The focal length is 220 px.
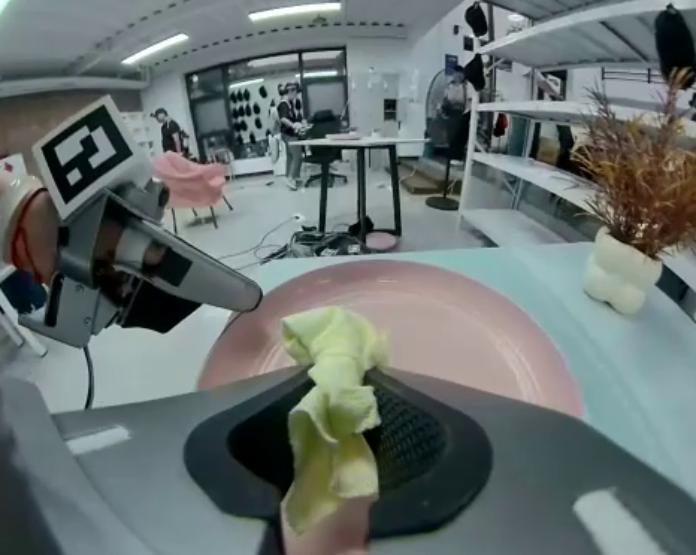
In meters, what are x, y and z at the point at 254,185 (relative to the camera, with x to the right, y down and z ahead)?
(-1.578, -1.528, 3.402)

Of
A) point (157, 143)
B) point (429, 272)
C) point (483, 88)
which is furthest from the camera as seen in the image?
point (157, 143)

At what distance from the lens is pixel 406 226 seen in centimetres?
195.1

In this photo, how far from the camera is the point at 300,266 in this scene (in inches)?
11.62

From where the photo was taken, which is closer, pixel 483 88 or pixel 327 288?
pixel 327 288

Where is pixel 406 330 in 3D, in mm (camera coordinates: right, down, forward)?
(53, 48, 198)

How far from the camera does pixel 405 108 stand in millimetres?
3392

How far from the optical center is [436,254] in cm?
30.1

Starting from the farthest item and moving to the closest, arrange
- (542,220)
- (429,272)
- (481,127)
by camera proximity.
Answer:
(481,127) > (542,220) > (429,272)

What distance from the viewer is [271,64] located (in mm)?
3148

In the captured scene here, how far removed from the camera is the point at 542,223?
57.32 inches

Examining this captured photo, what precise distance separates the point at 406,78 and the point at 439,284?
4886 millimetres

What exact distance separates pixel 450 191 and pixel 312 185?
1.96 m

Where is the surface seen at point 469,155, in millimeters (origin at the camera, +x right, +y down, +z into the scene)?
(955, -919, 1467)

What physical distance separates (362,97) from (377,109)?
1.141 feet

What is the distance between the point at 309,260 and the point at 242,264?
1.43 m

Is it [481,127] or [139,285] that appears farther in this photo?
[481,127]

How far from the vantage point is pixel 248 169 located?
13.518ft

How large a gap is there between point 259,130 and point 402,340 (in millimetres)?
5224

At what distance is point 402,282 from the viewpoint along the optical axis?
0.741 feet

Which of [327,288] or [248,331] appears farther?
[327,288]

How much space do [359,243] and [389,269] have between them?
1.22 m

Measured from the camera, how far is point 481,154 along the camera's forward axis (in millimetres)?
1409
